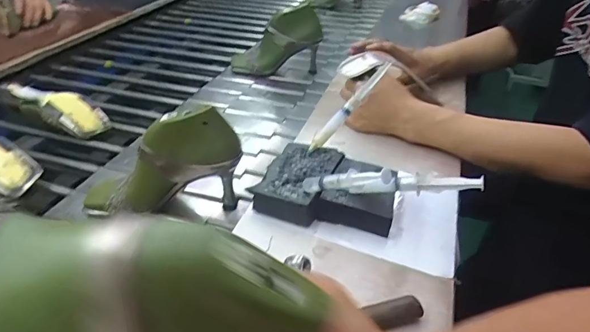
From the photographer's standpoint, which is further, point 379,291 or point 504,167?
point 504,167

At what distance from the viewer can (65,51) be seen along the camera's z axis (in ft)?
3.788

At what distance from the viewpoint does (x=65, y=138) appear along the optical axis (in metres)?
0.783

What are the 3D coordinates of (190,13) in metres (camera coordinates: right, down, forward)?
(-0.361, -0.529, 1.506)

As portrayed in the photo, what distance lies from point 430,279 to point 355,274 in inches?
3.11

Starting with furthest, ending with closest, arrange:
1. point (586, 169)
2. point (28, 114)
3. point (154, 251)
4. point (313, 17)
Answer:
point (313, 17) → point (28, 114) → point (586, 169) → point (154, 251)

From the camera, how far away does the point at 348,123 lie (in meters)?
0.691

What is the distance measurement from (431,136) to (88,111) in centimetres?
60.7

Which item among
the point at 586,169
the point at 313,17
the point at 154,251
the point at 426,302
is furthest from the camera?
the point at 313,17

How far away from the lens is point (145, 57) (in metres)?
1.160

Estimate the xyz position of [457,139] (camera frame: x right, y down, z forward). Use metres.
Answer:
(0.236, -0.038, 0.617)

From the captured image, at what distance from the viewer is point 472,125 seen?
1.997ft

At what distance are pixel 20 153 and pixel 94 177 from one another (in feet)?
0.348

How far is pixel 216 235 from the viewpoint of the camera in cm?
19.1

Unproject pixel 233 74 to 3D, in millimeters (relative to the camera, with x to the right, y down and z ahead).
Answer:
(-143, -214, 1013)

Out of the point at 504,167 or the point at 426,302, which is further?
the point at 504,167

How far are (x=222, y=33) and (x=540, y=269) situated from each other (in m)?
1.029

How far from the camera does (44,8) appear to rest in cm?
115.9

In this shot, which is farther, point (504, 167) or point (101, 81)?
point (101, 81)

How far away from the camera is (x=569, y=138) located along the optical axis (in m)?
0.552

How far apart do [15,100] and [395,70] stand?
2.244 feet

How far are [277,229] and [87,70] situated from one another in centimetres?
79.7

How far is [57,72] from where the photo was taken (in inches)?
41.38
